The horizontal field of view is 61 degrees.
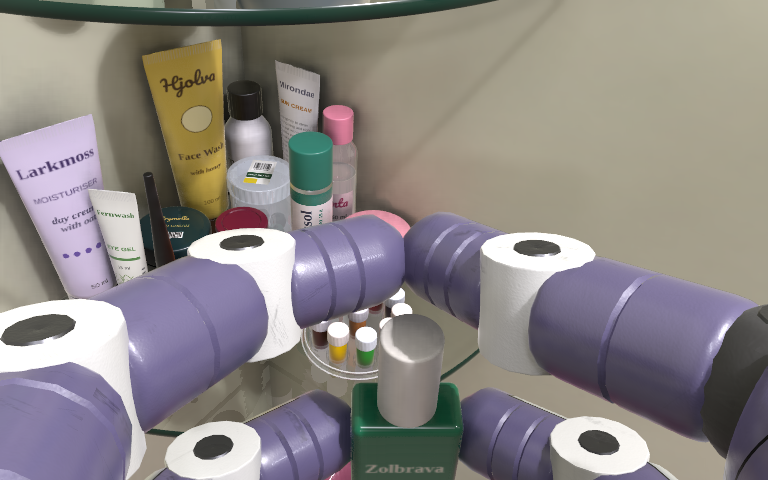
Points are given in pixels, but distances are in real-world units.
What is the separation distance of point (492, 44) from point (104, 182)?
0.27m

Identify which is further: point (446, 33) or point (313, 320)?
point (446, 33)

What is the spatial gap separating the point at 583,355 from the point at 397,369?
0.06 meters

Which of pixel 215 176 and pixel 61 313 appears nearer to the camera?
pixel 61 313

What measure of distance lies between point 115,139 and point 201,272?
1.077ft

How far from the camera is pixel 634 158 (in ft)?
1.17

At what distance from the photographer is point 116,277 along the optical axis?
41.7 centimetres

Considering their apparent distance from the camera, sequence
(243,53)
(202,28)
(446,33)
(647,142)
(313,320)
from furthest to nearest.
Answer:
(243,53), (202,28), (446,33), (647,142), (313,320)

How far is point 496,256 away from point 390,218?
32.8 centimetres

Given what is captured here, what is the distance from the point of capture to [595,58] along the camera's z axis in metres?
0.34

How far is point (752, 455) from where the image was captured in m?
0.09

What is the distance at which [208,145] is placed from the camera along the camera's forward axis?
1.499 feet

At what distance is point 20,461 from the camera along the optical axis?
0.266ft

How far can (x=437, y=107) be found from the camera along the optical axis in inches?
16.40

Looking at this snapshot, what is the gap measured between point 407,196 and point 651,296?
35.1cm

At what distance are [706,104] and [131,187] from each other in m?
0.36

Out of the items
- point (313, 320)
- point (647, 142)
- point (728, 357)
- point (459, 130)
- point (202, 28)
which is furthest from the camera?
point (202, 28)

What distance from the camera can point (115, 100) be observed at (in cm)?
41.8

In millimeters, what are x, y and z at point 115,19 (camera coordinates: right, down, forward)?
(-90, -74, 221)

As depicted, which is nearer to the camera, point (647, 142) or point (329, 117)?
point (647, 142)

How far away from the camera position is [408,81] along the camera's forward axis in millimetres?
420

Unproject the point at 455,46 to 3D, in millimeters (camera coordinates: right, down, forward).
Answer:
(42, -114, 387)

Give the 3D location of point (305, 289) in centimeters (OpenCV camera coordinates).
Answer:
(-1.9, 1.2, 15.9)
